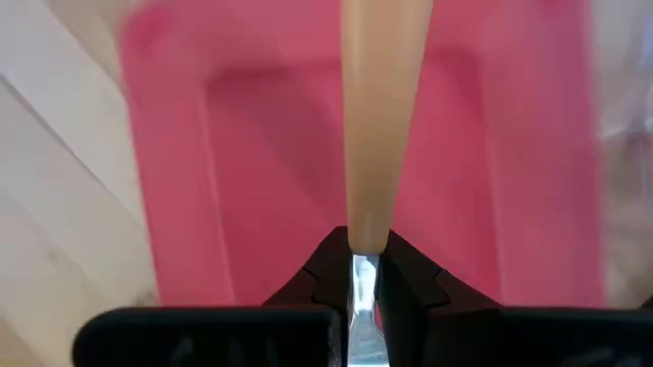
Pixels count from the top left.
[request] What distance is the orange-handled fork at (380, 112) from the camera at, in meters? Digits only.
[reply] 0.066
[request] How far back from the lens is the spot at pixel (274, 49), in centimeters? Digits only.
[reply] 18.8
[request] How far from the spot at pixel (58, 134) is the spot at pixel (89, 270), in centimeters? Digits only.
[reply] 8.0
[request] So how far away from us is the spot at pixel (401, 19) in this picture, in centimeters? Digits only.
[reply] 5.5
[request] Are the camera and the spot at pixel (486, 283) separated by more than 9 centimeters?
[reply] Yes
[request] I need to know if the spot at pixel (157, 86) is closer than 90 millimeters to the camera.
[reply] No
